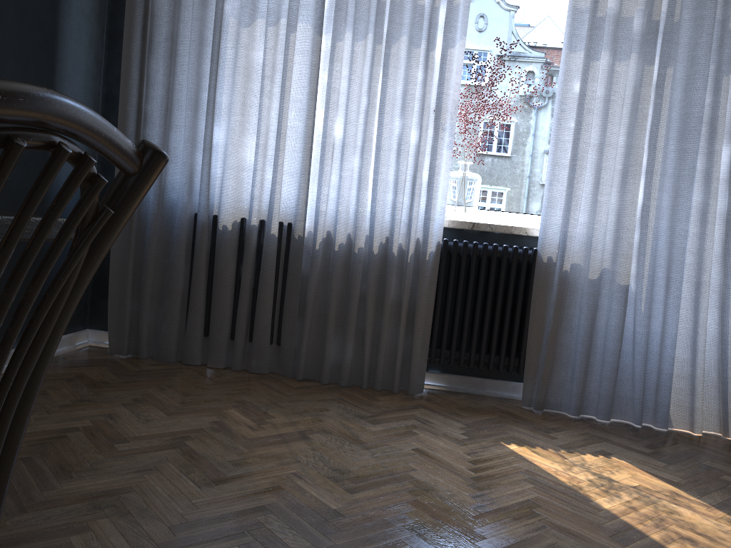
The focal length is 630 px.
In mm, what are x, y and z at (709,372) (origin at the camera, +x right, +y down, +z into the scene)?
(1538, 393, 2827)

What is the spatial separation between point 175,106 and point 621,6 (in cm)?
207

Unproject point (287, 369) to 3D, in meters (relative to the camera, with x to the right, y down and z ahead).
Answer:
(-0.38, 0.41, 3.05)

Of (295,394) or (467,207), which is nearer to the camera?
(295,394)

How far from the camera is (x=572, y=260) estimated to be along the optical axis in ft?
9.42

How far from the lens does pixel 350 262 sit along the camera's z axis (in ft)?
9.77

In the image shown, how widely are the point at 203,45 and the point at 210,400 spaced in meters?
1.67

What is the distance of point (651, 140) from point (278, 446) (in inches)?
79.8

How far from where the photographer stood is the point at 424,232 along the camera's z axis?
2890 millimetres

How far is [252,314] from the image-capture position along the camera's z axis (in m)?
3.07

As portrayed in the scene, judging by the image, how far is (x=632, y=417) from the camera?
112 inches

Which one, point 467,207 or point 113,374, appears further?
point 467,207

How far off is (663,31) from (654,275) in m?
1.06

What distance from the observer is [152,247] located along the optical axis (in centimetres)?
306

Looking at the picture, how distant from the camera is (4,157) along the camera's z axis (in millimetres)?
365

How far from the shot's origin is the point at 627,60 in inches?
108

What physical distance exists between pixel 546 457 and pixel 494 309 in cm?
90

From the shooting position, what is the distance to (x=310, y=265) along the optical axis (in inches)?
116

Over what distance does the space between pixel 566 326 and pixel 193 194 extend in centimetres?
187

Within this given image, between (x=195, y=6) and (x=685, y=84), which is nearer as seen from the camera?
(x=685, y=84)

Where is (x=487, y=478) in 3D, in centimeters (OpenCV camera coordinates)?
(39, 62, 202)
